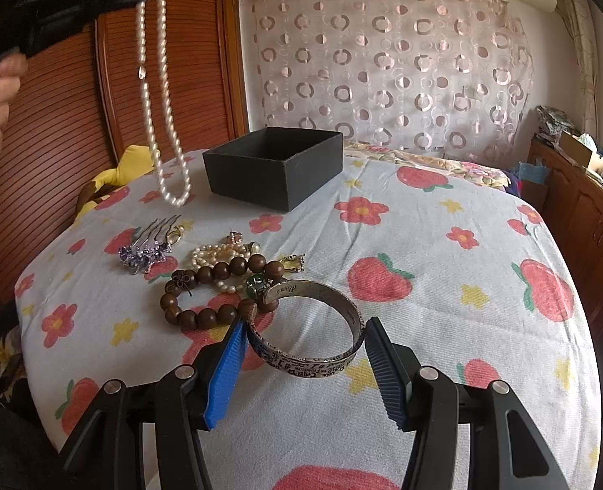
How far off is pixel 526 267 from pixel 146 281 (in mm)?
351

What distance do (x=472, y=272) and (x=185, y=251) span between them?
0.837 feet

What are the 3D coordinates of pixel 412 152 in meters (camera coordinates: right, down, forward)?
(0.890, -0.762, 1.857)

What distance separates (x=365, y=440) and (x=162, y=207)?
33.3 cm

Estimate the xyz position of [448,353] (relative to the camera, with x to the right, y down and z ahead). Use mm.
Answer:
(88, 65, 126)

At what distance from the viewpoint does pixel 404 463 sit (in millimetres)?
81

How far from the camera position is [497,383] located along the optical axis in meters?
0.057

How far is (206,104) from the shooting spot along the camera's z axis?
1080mm

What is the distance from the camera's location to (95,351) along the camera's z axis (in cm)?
13.4

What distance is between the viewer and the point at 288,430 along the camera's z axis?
0.335 feet

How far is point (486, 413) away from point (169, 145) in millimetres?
1199

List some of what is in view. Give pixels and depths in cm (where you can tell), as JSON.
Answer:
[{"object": "wooden bead bracelet", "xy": [207, 299]}, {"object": "pearl necklace", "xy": [167, 109]}, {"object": "purple-flowered hair comb", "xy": [146, 251], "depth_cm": 21.1}, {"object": "floral cloth", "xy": [454, 353], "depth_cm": 12.6}, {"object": "open black box", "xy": [274, 167], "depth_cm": 23.5}, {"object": "silver engraved bangle", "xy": [308, 328]}]

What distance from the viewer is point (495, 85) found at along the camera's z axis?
1.200m

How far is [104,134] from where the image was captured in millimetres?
662

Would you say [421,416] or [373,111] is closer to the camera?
[421,416]

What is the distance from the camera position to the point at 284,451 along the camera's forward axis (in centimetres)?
9.3

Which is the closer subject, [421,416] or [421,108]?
[421,416]

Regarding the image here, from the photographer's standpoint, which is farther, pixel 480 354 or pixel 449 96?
pixel 449 96
